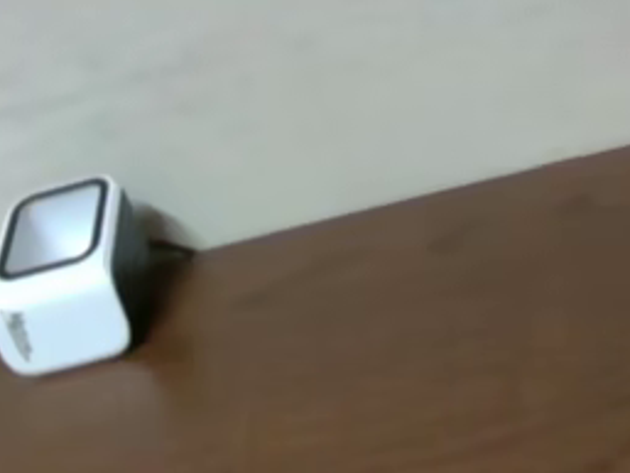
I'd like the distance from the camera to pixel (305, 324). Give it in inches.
19.4 inches
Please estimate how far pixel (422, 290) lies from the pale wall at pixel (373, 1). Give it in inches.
8.0 inches
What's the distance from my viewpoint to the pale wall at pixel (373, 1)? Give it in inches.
21.4 inches
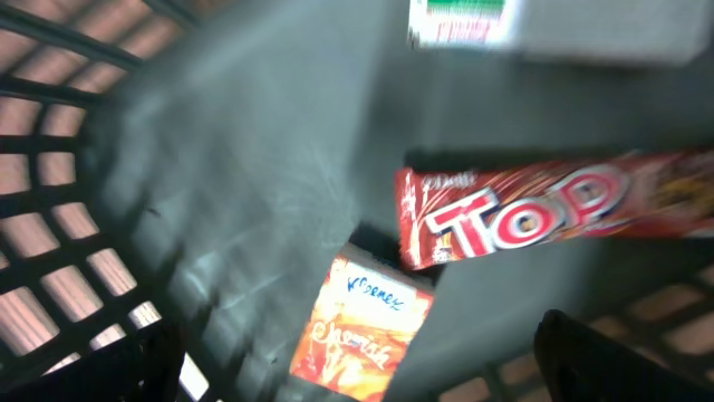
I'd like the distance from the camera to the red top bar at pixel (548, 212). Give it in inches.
6.6 inches
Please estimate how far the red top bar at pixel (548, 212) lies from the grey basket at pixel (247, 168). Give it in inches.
6.1 inches
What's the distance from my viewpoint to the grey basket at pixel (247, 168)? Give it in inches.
7.9 inches
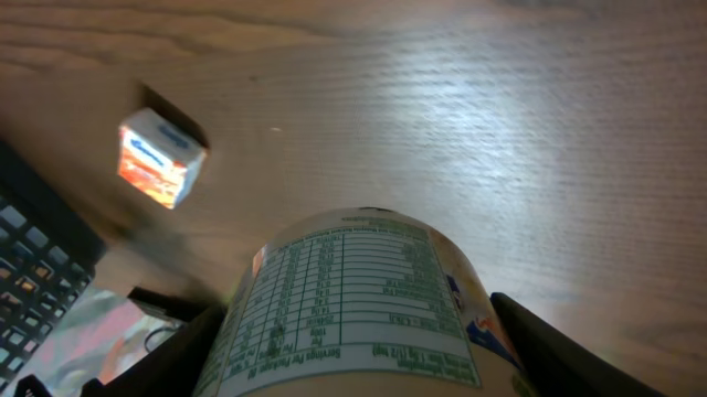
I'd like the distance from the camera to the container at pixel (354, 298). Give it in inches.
2.6 inches
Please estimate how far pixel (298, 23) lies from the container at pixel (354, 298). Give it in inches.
6.1 inches
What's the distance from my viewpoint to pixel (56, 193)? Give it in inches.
17.6 inches
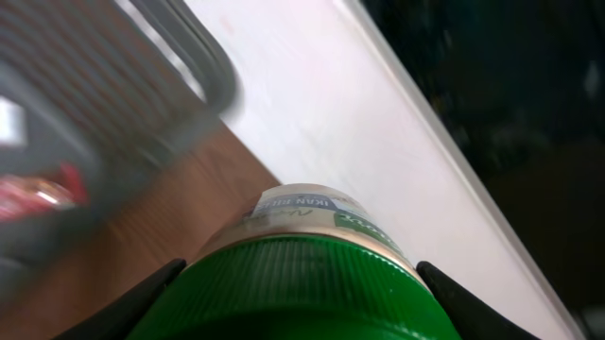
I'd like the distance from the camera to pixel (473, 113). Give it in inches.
25.3 inches
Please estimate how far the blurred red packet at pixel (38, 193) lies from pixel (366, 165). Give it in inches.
21.6 inches
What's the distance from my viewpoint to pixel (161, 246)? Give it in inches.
18.5 inches
